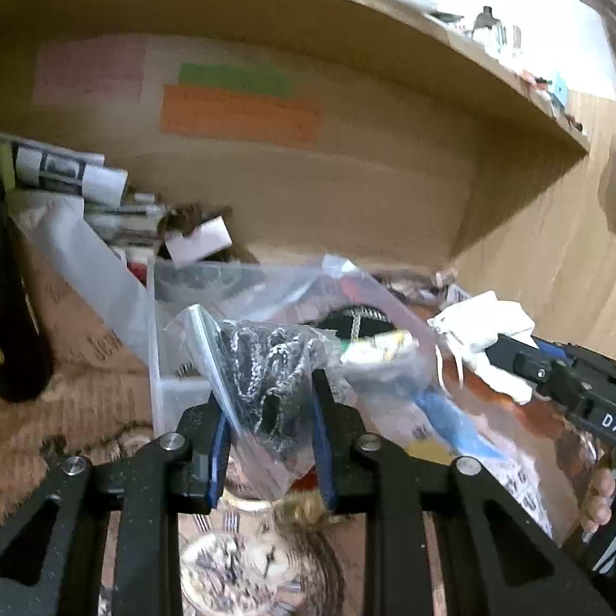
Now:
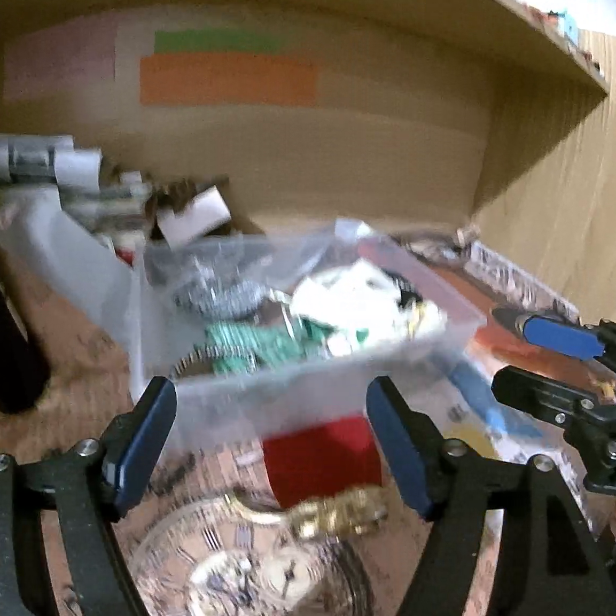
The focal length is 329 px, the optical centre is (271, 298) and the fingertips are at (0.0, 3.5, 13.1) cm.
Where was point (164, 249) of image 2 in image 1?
[170, 267]
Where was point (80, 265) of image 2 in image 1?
[96, 271]
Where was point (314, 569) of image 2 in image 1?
[292, 554]
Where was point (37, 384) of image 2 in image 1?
[44, 376]
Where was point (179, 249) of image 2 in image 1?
[183, 268]
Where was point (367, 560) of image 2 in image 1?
[338, 549]
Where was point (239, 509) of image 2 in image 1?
[227, 498]
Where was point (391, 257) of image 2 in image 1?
[372, 293]
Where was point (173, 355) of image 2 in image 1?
[177, 360]
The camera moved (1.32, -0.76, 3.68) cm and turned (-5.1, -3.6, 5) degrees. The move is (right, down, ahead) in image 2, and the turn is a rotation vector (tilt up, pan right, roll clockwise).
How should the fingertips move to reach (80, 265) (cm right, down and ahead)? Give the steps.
Match in image 1: (96, 271)
Lens distortion: too large to triangulate
Depth by eye ≈ 24.4 cm
Right of the camera ≈ -16.1 cm
Down from the camera ≈ -2.8 cm
Offset = (right, down, depth) - fingertips = (-16.1, -2.8, 24.4) - (0.0, 3.5, 13.1) = (-16.1, -6.3, 11.3) cm
Would closing now pinch that exact spot? no
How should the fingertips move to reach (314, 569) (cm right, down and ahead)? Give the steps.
Match in image 1: (292, 554)
Lens distortion: too large to triangulate
Depth by eye ≈ 13.7 cm
Right of the camera ≈ 2.4 cm
Down from the camera ≈ 15.2 cm
Offset = (right, down, depth) - fingertips = (2.4, 15.2, 13.7) - (0.0, 3.5, 13.1) = (2.4, 11.7, 0.6) cm
Would closing now pinch that exact spot? no
